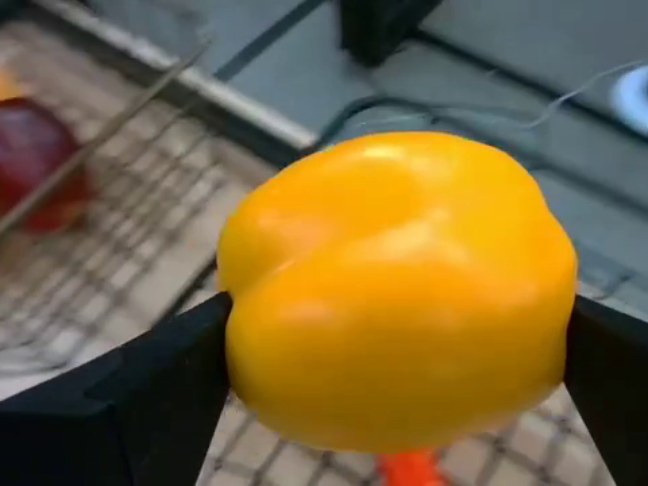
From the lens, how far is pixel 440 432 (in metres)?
0.088

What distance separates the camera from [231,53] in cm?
158.7

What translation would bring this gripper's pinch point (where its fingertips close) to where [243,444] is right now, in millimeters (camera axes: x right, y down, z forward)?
(-65, 95, 143)

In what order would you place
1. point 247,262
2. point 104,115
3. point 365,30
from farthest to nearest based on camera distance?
1. point 365,30
2. point 104,115
3. point 247,262

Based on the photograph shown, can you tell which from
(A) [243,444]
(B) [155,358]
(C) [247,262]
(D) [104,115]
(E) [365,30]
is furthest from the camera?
(E) [365,30]

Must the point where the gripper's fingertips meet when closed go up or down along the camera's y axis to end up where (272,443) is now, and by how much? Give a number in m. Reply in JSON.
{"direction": "down", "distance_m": 0.094}

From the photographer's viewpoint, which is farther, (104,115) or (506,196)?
(104,115)

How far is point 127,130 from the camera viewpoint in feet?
1.209

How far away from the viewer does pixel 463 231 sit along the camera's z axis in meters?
0.084

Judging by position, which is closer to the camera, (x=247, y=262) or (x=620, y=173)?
(x=247, y=262)

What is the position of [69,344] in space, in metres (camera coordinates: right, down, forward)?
(-0.158, 0.064, 0.290)

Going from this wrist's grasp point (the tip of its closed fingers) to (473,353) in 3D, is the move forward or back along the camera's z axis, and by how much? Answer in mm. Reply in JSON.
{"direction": "back", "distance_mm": 28}

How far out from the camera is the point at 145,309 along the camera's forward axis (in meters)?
0.295

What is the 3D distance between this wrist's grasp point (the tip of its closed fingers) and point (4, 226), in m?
0.169

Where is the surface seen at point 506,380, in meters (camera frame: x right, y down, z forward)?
(0.036, 0.027, 0.083)

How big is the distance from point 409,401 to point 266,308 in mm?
33

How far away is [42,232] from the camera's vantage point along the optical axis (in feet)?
1.028

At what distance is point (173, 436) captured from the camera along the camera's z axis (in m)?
0.078

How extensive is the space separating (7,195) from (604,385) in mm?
327

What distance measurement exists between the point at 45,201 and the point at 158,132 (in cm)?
10.2

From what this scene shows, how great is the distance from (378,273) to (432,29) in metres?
1.742

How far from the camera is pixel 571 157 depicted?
1289 mm

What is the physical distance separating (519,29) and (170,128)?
5.272 ft

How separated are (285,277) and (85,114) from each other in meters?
0.367

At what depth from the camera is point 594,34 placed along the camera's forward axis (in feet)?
4.952

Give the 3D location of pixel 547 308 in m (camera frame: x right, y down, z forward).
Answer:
(0.044, 0.013, 0.084)

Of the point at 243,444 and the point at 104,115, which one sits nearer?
the point at 243,444
